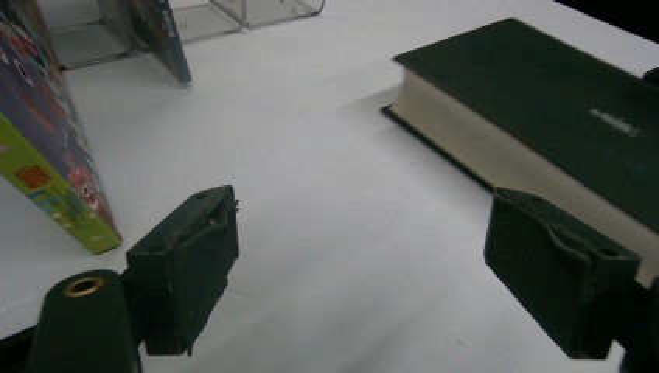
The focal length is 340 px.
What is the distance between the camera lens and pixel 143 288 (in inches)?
2.42

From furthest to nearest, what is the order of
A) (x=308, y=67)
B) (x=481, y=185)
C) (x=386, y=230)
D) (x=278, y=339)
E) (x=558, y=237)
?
(x=308, y=67), (x=481, y=185), (x=386, y=230), (x=278, y=339), (x=558, y=237)

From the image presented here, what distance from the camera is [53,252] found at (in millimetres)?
123

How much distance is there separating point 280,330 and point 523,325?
0.096 m

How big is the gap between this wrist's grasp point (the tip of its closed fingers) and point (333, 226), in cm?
3.9

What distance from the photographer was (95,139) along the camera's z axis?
162 mm

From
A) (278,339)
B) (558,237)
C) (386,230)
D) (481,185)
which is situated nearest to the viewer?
(558,237)

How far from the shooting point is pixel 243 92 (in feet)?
0.671

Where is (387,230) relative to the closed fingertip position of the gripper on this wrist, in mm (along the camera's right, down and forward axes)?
(17, 12, 40)

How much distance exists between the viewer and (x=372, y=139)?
0.195m

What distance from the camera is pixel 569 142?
6.26 inches

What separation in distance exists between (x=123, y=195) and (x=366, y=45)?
0.208 meters

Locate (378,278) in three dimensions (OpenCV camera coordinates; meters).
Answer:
(0.020, 0.037, 0.137)

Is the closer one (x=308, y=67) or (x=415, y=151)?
(x=415, y=151)

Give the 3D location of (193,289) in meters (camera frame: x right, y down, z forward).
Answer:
(-0.028, 0.021, 0.068)

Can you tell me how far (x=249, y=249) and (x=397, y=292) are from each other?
6.2cm

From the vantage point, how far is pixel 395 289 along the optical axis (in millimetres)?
135

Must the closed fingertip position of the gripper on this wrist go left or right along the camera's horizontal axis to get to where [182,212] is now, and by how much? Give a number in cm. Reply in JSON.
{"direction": "left", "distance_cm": 4.3}

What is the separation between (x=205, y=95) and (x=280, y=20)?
116mm

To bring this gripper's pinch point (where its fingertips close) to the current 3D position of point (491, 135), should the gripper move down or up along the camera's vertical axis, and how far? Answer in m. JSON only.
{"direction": "up", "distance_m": 0.033}

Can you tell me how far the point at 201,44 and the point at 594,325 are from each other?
0.829 ft

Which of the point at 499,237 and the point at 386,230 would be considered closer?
the point at 499,237

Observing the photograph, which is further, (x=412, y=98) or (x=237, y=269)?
(x=412, y=98)

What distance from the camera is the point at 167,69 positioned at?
20.7cm

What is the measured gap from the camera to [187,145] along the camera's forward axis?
0.168m

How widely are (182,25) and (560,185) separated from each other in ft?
0.836

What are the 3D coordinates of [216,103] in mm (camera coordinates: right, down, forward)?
(-65, -48, 194)
